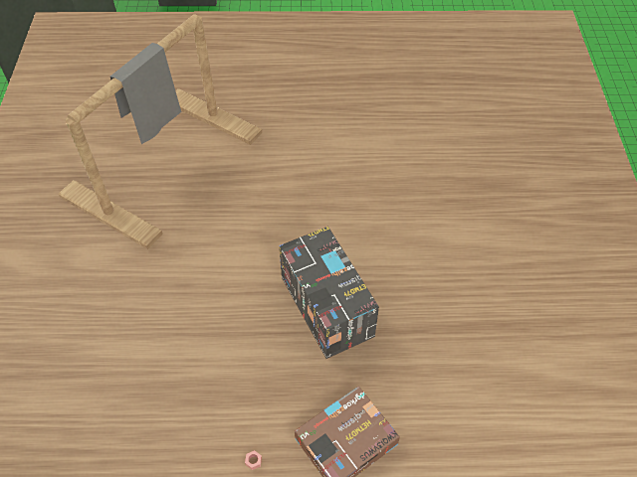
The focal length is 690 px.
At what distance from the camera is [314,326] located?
2.628 feet

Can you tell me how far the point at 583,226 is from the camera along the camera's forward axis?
921 millimetres

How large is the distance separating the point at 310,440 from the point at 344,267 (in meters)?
0.197

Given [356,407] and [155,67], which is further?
[155,67]

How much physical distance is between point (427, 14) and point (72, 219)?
69.0cm

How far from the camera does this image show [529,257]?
35.07 inches

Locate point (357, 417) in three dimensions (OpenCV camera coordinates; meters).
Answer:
(0.042, 0.194, 0.737)

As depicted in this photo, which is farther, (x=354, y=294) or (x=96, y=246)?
(x=96, y=246)

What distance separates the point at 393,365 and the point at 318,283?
13.3 cm

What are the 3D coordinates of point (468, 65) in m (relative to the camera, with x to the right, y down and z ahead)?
(0.245, -0.283, 1.115)

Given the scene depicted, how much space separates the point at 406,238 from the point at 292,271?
0.618 feet

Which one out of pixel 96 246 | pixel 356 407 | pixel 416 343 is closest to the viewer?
pixel 356 407

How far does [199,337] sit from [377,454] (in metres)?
0.255

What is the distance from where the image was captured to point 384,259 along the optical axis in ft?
2.918

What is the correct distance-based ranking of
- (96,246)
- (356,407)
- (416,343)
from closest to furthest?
(356,407)
(416,343)
(96,246)

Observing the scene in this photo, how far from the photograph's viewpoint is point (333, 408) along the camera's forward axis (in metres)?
0.743

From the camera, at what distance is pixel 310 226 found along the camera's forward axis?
922 mm

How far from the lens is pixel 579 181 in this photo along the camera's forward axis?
3.175 ft

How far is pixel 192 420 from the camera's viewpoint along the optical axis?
763 millimetres

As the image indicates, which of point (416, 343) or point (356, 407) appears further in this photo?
point (416, 343)

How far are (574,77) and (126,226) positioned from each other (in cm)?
73.4

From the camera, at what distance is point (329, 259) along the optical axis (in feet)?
2.628

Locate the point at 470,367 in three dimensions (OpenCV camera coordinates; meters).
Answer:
(0.178, 0.151, 0.800)
